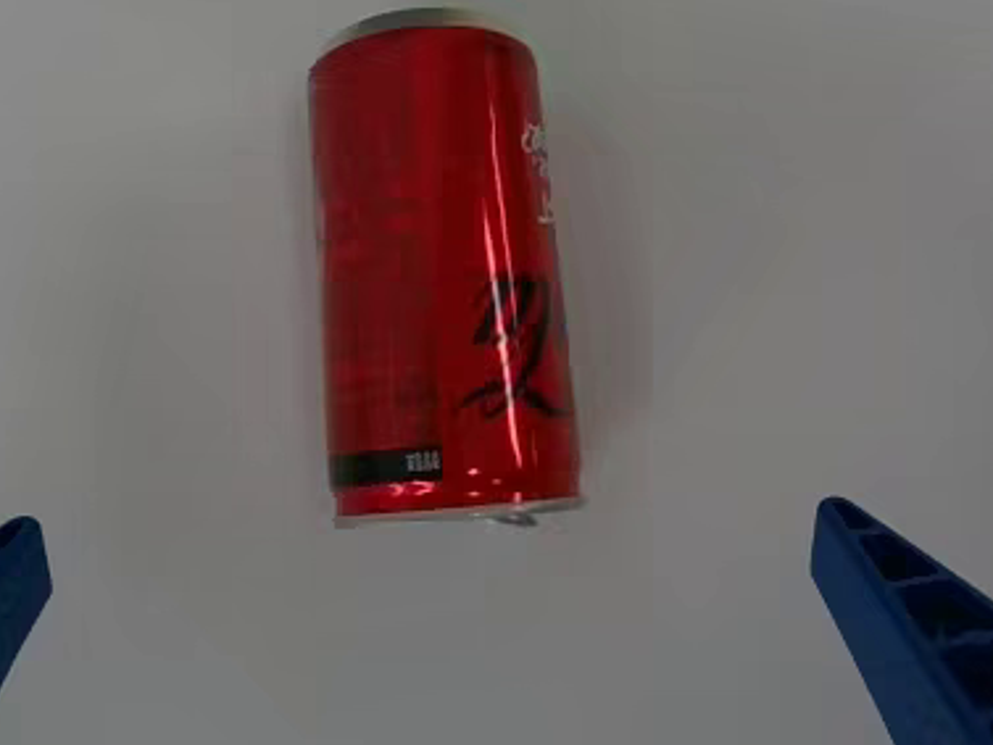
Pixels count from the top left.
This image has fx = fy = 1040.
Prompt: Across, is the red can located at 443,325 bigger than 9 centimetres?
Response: no

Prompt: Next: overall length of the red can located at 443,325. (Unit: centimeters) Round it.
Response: 10 centimetres

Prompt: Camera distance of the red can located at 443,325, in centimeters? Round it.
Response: 20 centimetres

